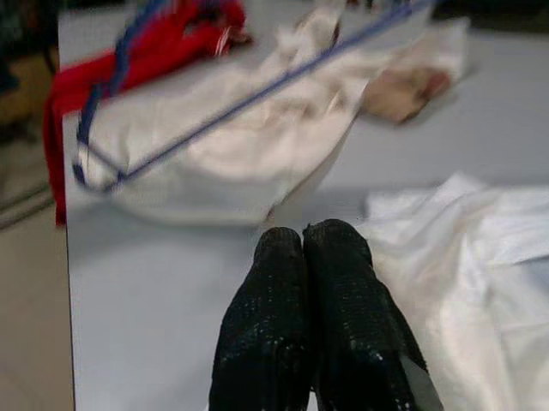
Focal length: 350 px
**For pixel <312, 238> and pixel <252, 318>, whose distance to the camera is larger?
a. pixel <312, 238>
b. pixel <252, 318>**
a. pixel <312, 238>

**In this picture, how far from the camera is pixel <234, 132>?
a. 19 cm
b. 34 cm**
b. 34 cm

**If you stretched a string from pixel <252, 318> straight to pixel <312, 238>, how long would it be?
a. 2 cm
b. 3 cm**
b. 3 cm

